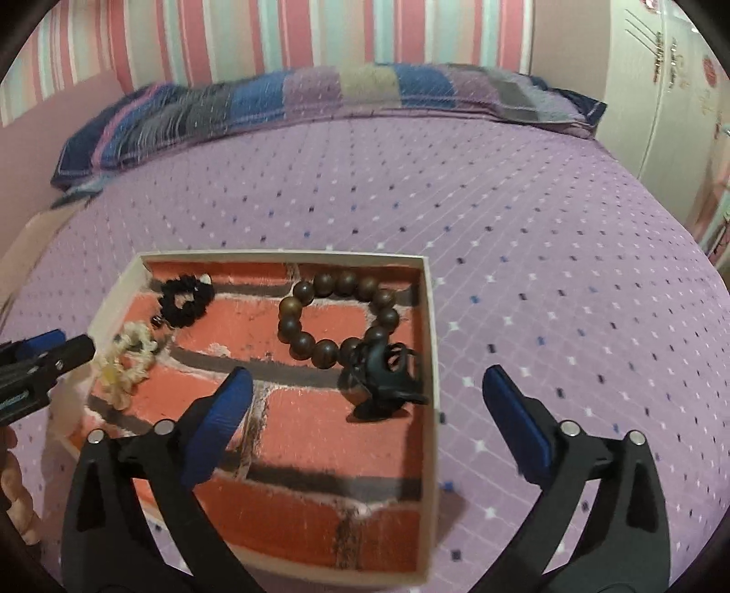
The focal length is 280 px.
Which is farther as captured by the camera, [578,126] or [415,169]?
[578,126]

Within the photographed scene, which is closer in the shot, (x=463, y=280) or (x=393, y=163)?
(x=463, y=280)

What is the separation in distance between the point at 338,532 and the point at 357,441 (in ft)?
0.21

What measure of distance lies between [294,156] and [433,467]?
0.53 meters

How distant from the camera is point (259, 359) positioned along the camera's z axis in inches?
8.24

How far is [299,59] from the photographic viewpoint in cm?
97.9

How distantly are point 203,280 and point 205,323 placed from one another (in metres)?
0.05

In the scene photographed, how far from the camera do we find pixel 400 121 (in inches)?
24.85

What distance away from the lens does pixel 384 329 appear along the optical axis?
0.21 metres

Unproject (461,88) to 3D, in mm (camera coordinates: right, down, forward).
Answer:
(292, -602, 644)

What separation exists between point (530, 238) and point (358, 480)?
1.035ft

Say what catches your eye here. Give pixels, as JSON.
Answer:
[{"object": "wooden bead bracelet", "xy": [338, 319]}]

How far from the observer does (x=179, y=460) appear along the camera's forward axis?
0.181 feet

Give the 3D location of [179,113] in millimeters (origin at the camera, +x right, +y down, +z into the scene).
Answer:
(-605, -579, 636)

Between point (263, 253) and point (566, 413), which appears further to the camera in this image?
point (263, 253)

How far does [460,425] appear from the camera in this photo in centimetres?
17.2

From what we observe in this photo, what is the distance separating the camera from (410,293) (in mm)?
249

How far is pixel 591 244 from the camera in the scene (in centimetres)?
29.4
